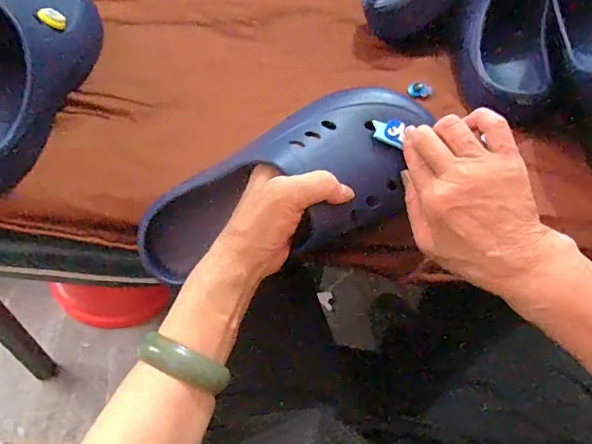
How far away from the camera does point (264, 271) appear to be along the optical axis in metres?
0.331

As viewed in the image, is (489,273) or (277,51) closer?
(489,273)

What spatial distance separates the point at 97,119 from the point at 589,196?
488 mm

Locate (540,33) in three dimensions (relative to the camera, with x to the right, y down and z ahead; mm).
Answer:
(258, -199, 489)

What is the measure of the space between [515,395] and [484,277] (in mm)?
151

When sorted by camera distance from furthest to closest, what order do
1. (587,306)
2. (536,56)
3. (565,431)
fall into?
(536,56), (565,431), (587,306)

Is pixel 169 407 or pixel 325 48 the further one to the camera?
pixel 325 48

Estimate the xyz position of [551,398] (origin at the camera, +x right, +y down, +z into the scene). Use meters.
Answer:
(0.213, 0.147, 0.387)

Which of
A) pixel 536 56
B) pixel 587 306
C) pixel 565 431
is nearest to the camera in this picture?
pixel 587 306

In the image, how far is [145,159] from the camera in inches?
18.27

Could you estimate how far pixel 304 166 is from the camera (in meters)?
0.334

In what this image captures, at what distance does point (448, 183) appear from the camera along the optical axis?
297mm

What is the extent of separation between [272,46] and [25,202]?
30.6 cm

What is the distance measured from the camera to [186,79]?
0.509 meters

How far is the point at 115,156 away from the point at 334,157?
236 millimetres

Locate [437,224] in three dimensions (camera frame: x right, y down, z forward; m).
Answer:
(0.094, 0.002, 0.308)

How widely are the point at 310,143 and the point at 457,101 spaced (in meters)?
0.235

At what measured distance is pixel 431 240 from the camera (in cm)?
32.1

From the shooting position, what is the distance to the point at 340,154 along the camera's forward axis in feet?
1.159

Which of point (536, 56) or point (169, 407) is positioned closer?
point (169, 407)

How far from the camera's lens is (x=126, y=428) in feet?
0.909

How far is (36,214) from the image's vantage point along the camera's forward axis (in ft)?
1.396

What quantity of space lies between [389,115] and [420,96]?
15.2 cm
